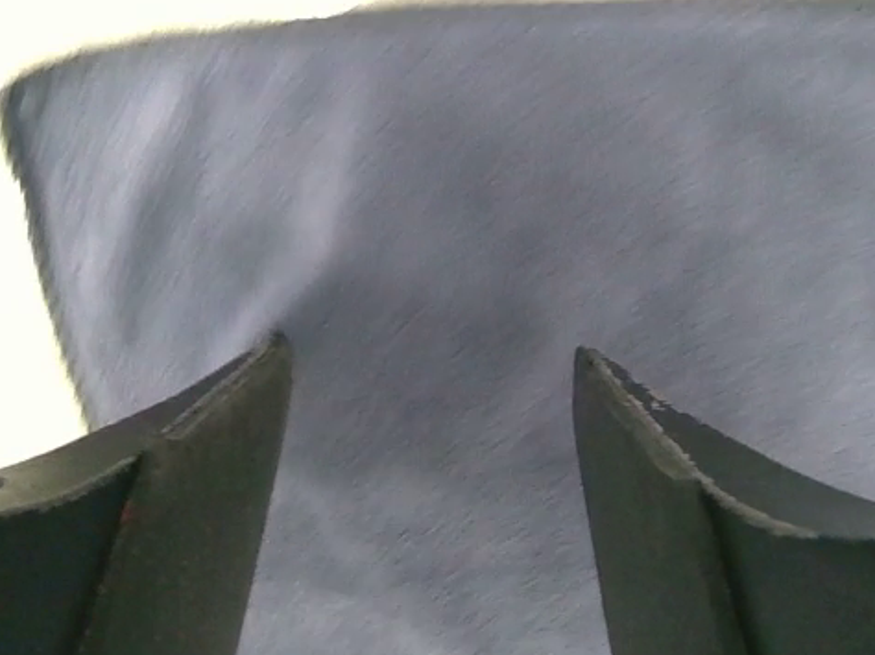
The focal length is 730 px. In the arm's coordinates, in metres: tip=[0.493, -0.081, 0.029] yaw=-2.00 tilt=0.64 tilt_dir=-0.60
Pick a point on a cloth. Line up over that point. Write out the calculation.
Cloth: at (770, 200)
Spot straight below the gripper: (424, 336)
Offset right in the image ≈ 0.077 m
Offset up in the image ≈ 0.031 m
Image right, in the arm's axes = (cos(yaw), sin(yaw)) = (cos(-2.00), sin(-2.00)) = (-0.416, -0.909)
Image up, in the arm's axes = (-sin(yaw), cos(yaw)) = (0.909, -0.416)
Move = offset right * image right + offset up * image up = 0.077 * (-0.416, -0.909) + 0.031 * (0.909, -0.416) = (-0.004, -0.083) m
Target = tip + move = (0.493, -0.081) + (-0.004, -0.083) = (0.489, -0.164) m
Length of the move = sqrt((-0.004)^2 + (-0.083)^2) = 0.083 m
Lined up already (within 0.02 m)? 0.083 >= 0.02, so no
